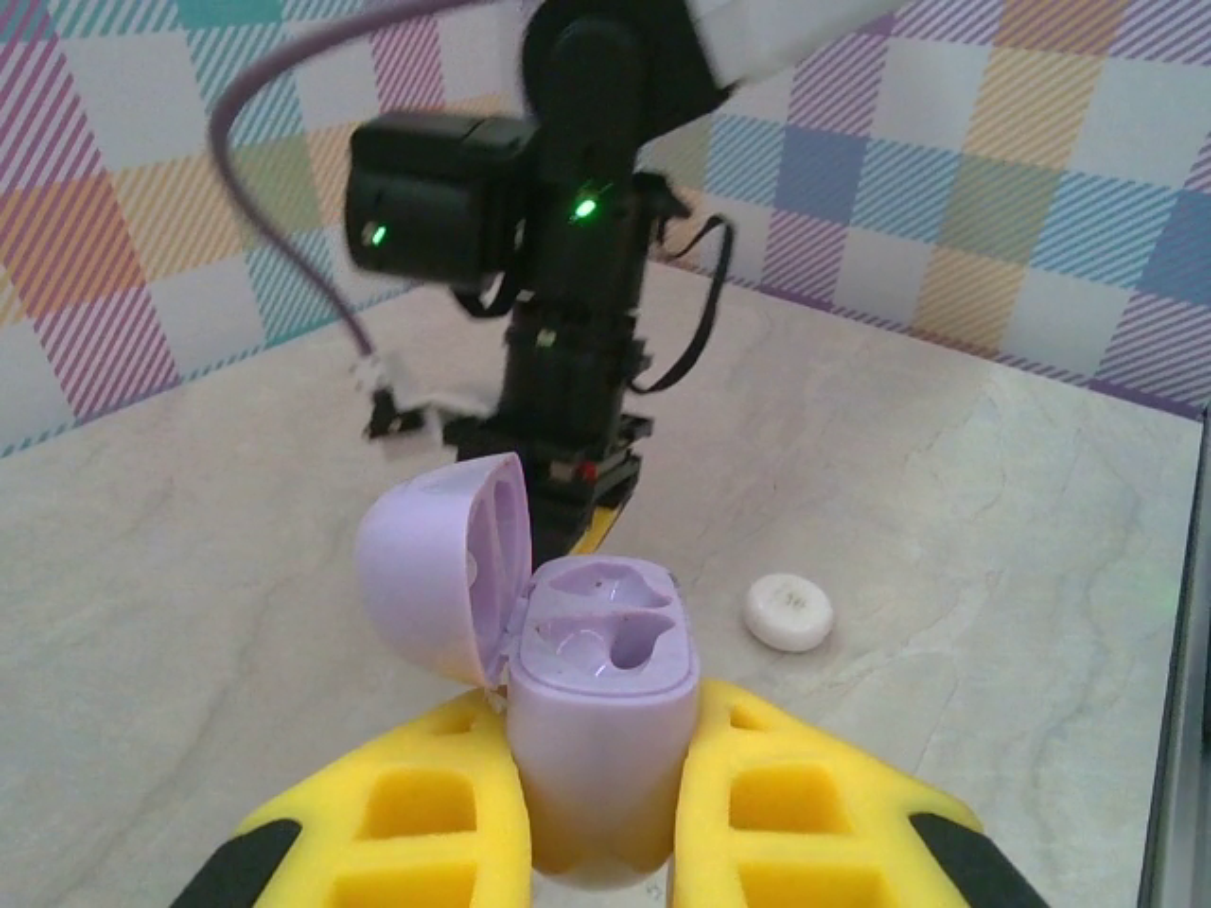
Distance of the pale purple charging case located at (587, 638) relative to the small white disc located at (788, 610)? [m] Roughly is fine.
0.34 m
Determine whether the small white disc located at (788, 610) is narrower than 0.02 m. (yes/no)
no
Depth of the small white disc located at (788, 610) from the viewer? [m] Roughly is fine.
0.41 m
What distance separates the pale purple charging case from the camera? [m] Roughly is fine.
0.09 m
